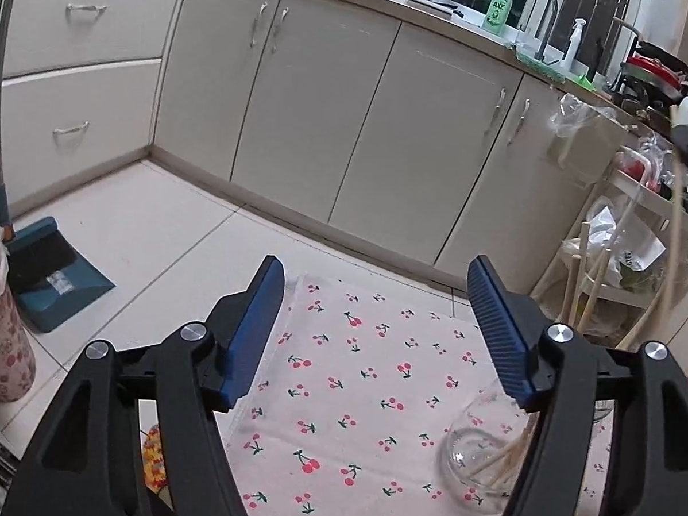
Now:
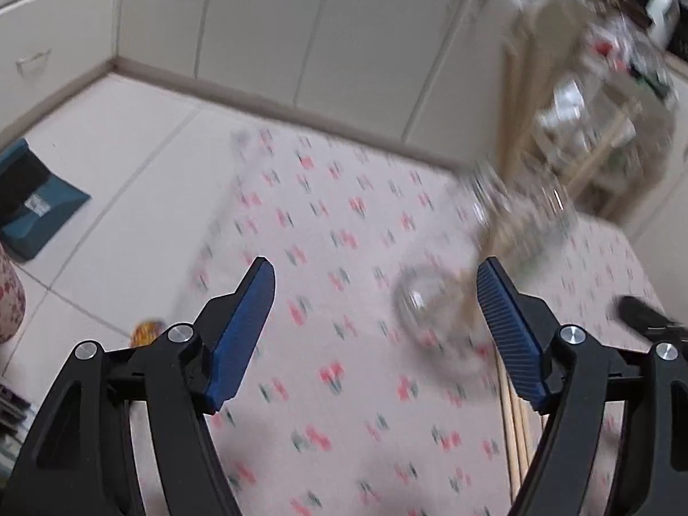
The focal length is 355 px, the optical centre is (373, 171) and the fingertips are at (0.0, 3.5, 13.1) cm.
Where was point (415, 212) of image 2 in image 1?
[458, 372]
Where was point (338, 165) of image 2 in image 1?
[383, 322]
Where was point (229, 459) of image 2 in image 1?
out of view
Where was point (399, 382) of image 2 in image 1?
out of view
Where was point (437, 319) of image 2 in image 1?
[477, 476]
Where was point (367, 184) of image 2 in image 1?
[411, 343]
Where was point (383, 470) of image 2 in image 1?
out of view
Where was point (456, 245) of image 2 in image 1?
[496, 401]
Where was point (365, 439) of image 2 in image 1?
out of view
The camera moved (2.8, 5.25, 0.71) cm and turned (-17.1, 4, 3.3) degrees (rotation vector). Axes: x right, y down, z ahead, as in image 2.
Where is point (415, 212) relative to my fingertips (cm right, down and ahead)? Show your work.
Match in image 1: (458, 372)
Lens distortion: too large to triangulate
Estimated depth ≈ 34.2 cm
Right of the camera = (x - centre x) * depth / focal length = (415 - 373) * 34.2 / 355 = 4.0 cm
Down from the camera = (y - centre y) * depth / focal length = (212 - 171) * 34.2 / 355 = 3.9 cm
Offset = (right, down, depth) - fingertips = (4.0, 3.9, 34.2) - (0.0, 3.5, 13.1) = (4.0, 0.4, 21.1) cm
If I closed now, would that point be between the fingertips? no
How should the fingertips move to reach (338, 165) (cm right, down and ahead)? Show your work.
Match in image 1: (383, 322)
Lens distortion: too large to triangulate
Estimated depth ≈ 35.5 cm
Right of the camera = (x - centre x) * depth / focal length = (338 - 373) * 35.5 / 355 = -3.5 cm
Down from the camera = (y - centre y) * depth / focal length = (165 - 171) * 35.5 / 355 = -0.6 cm
Offset = (right, down, depth) - fingertips = (-3.5, -0.6, 35.5) - (0.0, 3.5, 13.1) = (-3.5, -4.1, 22.4) cm
If I closed now, would that point be between the fingertips? no
